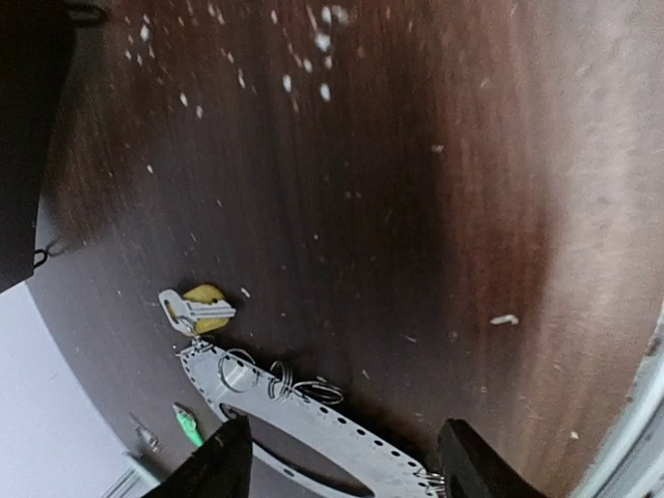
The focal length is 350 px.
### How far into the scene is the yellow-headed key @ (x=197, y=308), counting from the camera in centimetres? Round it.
16 cm.

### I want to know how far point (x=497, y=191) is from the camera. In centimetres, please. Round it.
8 cm.

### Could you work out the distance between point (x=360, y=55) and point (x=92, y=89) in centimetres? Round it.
15 cm.

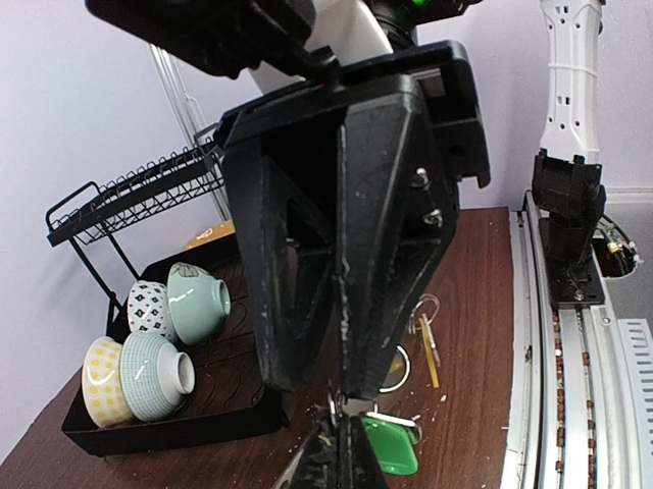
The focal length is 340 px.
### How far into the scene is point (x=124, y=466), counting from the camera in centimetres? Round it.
31 cm.

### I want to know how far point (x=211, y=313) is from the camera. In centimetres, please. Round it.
43 cm.

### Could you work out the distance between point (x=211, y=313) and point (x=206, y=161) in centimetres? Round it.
20 cm.

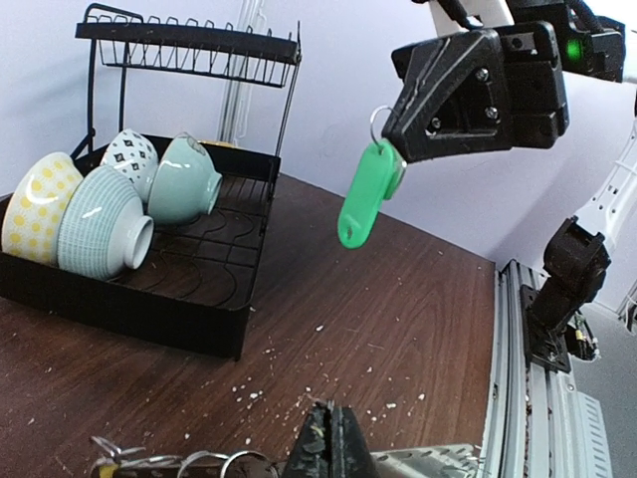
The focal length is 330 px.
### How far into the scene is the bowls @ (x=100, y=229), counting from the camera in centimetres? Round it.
22 cm.

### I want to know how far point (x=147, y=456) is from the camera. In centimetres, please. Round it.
16 cm.

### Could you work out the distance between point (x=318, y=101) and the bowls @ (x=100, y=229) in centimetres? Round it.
57 cm.

